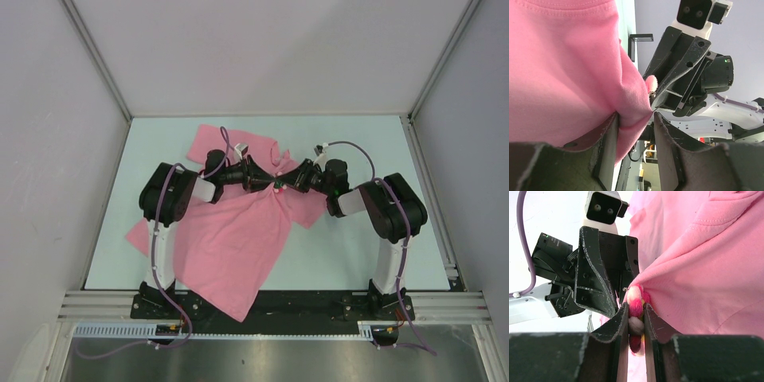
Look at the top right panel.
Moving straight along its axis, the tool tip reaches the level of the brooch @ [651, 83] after 21mm.
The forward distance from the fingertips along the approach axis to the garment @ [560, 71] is 16mm.
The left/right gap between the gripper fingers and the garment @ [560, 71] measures 62mm left.
